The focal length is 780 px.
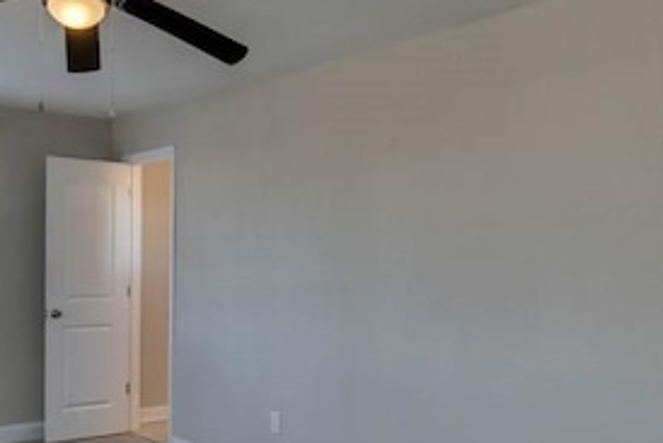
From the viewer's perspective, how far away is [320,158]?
4290 millimetres

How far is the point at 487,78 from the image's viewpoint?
352 cm

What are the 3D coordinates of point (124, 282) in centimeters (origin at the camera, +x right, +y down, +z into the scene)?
(-159, 47, 583)

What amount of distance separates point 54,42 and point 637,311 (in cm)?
291

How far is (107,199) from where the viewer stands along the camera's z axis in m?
5.73

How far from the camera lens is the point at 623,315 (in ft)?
9.93

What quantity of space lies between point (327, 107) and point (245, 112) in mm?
737

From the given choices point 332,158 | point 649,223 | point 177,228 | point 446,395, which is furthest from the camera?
point 177,228

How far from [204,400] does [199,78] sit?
2039 millimetres

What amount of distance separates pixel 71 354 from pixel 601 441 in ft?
12.5

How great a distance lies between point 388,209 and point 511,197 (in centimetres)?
70

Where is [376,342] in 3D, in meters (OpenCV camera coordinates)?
(0.22, 0.61, 3.91)

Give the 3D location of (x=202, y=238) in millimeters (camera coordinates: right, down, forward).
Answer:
(-863, 117, 5067)

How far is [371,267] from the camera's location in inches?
156

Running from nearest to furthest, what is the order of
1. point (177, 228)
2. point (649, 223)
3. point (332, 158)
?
point (649, 223)
point (332, 158)
point (177, 228)

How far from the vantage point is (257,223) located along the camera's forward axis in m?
4.66

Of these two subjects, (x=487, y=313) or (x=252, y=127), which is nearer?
(x=487, y=313)

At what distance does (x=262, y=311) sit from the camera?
181 inches

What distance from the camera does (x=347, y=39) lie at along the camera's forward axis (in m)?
3.86

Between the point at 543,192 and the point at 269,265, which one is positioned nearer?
the point at 543,192

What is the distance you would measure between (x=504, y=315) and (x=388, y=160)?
1.00 m

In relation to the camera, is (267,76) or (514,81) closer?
(514,81)

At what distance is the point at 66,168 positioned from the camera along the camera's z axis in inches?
216
